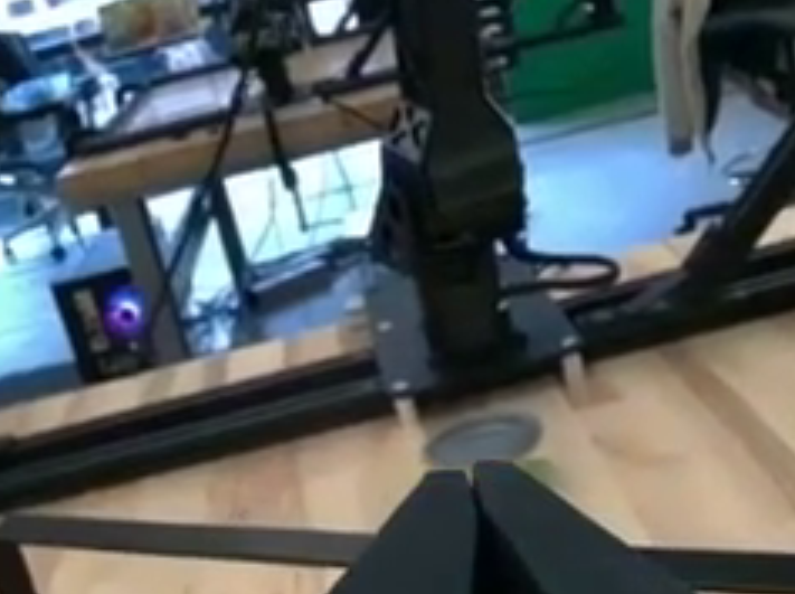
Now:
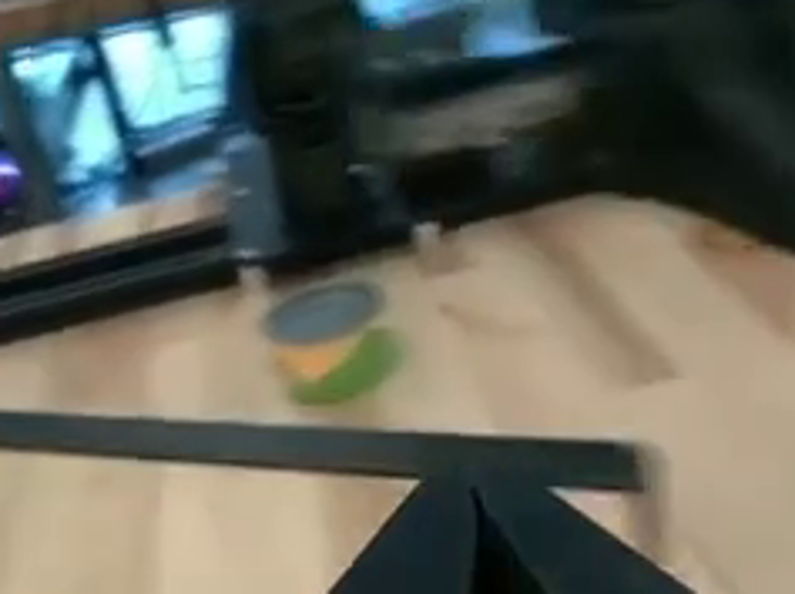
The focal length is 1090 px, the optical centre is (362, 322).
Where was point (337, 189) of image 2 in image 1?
[486, 324]
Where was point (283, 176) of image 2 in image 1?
[430, 311]
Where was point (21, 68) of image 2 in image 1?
[149, 209]
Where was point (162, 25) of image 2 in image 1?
[284, 167]
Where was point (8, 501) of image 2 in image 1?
out of view
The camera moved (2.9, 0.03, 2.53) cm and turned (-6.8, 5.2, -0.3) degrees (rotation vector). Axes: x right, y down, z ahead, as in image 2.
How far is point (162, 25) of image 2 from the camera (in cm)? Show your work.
Same point in image 1: (284, 167)
Lens distortion: small
Without the rotation = (284, 167) rotated by (6.8, -5.2, 0.3) degrees = (182, 29)
Parallax in x = 182 - 162 = 20 px
Pixels from centre = 182 - 362 = -180 px
Depth = (focal length * move right - pixels from centre * move ahead) / parallax = (1090 * 2.9 - (-180) * 2.53) / 20 = (3161 - (-455.4)) / 20 = 3616.4 / 20 = 180.8 cm
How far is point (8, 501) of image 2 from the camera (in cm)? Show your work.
Same point in image 1: out of view, so can't triangulate
Estimated depth: about 50.8 cm
